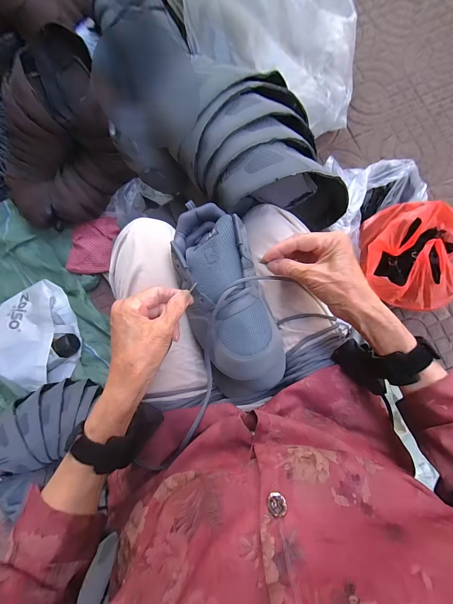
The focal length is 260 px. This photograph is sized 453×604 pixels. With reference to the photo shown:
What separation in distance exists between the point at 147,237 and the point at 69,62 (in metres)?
0.607

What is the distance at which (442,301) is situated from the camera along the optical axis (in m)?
0.631

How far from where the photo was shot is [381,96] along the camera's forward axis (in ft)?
2.718

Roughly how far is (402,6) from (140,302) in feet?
4.355

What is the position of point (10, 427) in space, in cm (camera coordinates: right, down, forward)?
(-45.5, 26.3, 55.5)

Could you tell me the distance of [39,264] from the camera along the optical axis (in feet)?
2.657

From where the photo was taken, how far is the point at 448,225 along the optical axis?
0.633m

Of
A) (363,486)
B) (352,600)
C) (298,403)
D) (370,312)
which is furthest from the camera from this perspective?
(298,403)

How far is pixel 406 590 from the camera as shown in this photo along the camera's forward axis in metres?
0.143

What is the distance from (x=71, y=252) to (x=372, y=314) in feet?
2.689

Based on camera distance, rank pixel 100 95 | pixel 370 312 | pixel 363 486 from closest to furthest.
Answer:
pixel 363 486
pixel 370 312
pixel 100 95

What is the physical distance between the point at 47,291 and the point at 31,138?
0.396 m

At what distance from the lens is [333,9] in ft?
2.405

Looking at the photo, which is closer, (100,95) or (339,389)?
(339,389)

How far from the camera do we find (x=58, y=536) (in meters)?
0.225

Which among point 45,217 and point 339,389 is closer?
point 339,389

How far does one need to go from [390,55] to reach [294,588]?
1271mm

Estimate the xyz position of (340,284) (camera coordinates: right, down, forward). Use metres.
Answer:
(0.119, -0.019, 0.277)

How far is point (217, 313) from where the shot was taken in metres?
0.322

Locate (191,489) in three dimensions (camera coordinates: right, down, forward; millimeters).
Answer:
(-30, 157, 222)

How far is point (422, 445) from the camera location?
285 millimetres

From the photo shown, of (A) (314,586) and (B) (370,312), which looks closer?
(A) (314,586)

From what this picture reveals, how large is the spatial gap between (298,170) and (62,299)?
2.419 feet
